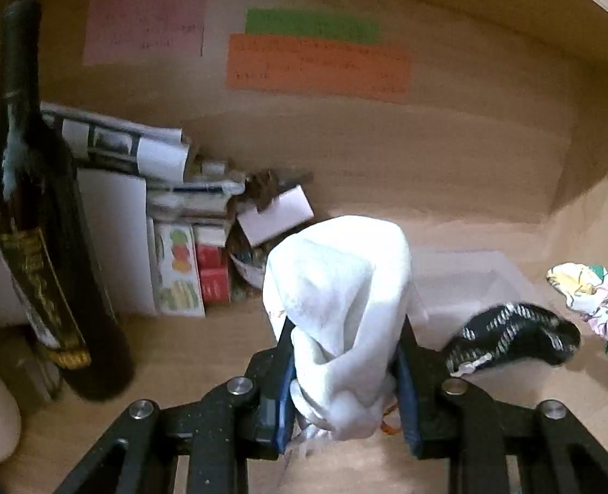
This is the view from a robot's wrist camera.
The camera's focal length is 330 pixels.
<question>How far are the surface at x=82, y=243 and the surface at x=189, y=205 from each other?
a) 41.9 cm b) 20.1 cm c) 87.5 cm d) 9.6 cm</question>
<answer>d</answer>
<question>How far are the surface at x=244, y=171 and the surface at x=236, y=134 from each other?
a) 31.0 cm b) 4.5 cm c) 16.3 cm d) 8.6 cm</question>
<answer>b</answer>
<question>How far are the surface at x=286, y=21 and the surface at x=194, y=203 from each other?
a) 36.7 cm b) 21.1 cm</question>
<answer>b</answer>
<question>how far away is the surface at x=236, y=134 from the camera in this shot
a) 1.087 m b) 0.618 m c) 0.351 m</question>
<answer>c</answer>
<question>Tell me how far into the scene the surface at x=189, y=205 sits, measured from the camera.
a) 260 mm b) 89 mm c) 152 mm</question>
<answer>a</answer>
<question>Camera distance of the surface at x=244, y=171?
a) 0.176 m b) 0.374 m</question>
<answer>b</answer>
